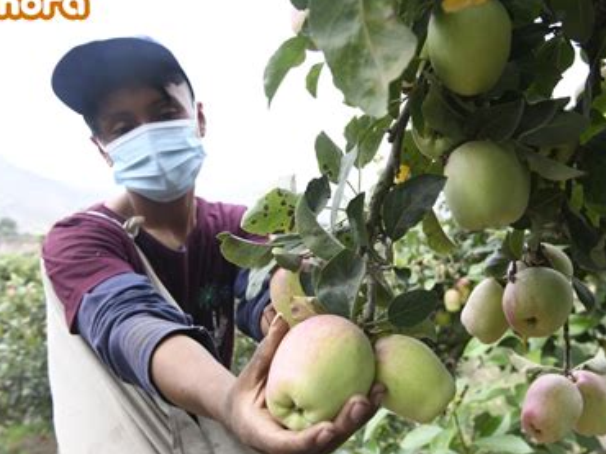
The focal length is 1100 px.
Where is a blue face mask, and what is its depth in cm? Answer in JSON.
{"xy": [158, 159], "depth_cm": 157.5}
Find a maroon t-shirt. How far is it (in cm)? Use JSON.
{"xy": [176, 269], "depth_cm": 151.9}
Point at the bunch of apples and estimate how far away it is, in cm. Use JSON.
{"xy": [541, 317], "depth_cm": 101.2}
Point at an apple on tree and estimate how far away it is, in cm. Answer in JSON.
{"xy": [318, 371], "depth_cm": 86.6}
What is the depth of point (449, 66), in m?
0.870
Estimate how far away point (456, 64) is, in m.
0.868
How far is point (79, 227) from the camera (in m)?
1.400
